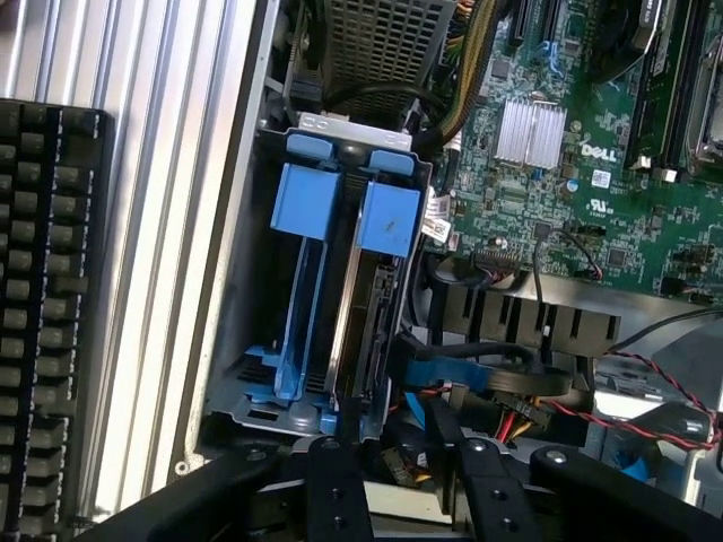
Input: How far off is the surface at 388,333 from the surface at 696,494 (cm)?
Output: 14.1 cm
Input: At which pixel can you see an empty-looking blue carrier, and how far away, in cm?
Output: 307,203, 17.3 cm
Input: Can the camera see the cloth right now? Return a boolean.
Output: false
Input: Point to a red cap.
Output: I'd need a view that shows the red cap, and this one doesn't.
